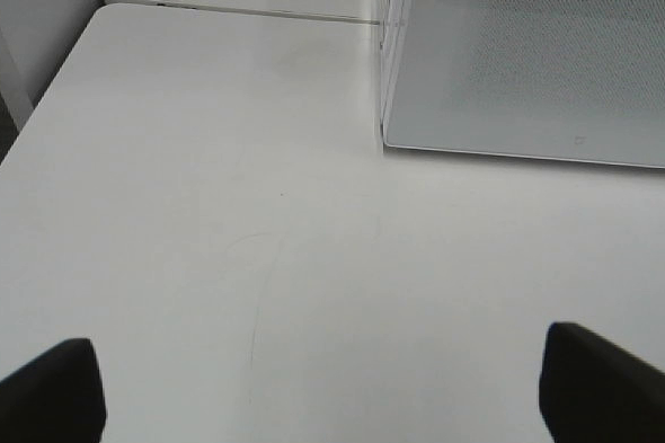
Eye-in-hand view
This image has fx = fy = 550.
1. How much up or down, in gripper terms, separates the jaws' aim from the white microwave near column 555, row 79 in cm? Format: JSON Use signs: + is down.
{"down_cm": -3.5}
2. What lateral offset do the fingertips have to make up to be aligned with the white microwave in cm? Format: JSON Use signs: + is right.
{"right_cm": 20.3}
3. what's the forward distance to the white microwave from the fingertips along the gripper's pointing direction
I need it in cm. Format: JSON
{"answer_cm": 39.2}
